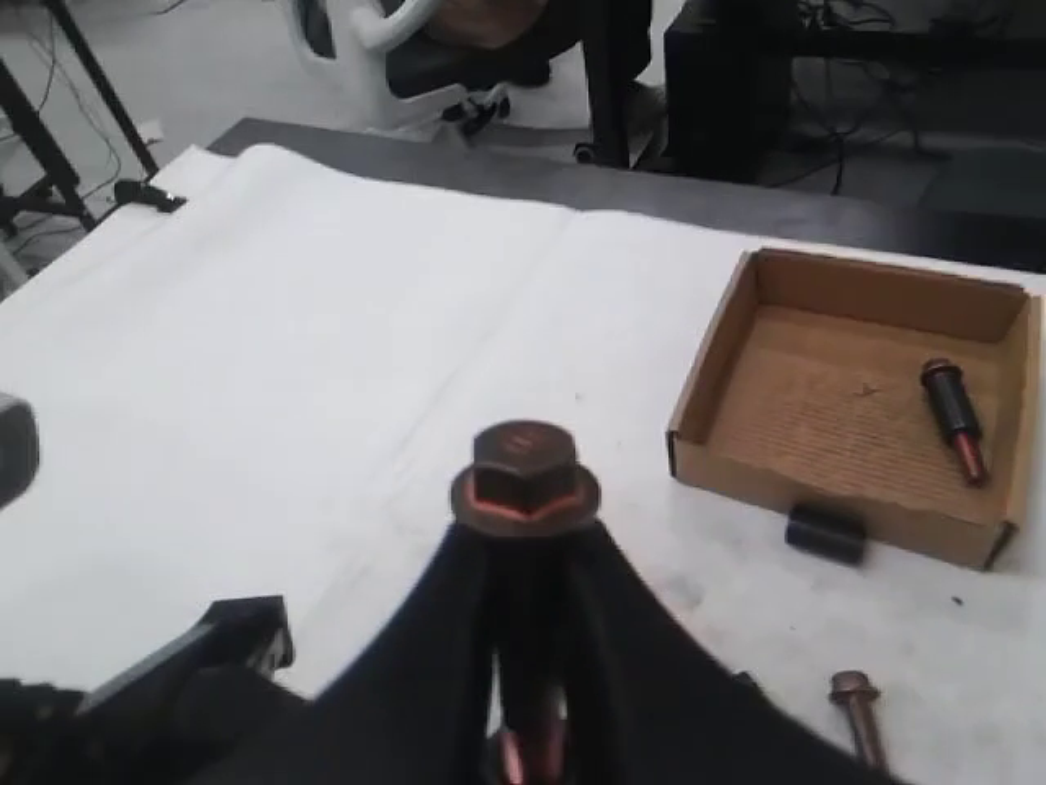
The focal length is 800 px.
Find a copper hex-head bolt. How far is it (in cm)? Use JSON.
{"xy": [525, 486], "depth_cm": 10.4}
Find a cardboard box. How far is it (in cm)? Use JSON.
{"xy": [801, 408], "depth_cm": 44.6}
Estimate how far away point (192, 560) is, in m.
0.441
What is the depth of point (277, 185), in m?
0.691
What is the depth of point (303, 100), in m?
2.308
